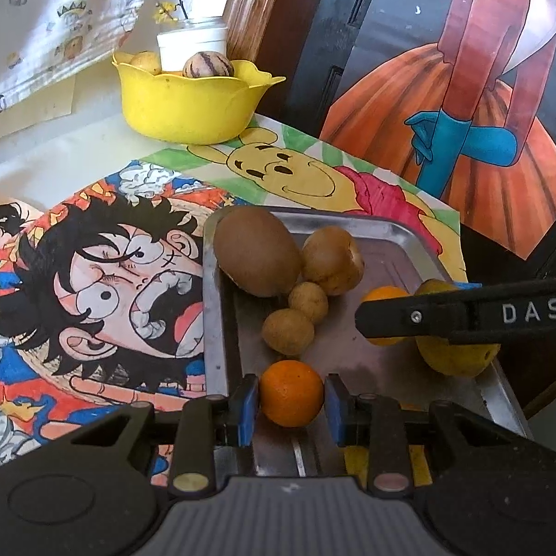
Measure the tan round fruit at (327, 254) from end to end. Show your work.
Actual size ≈ 4.6 cm
Opposite edges: (317, 230), (344, 293)
Size in the image = √((344 − 317)² + (293 − 230)²) = 69 px
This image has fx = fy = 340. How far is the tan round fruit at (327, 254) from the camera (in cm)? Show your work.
Depth = focal length × actual size / size in the image = 340 × 4.6 / 69 = 22.7 cm
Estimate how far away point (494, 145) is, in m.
0.58
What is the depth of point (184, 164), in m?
0.33
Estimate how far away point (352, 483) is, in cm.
5.8
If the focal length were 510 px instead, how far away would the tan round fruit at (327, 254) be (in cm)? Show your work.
Depth = focal length × actual size / size in the image = 510 × 4.6 / 69 = 34.0 cm
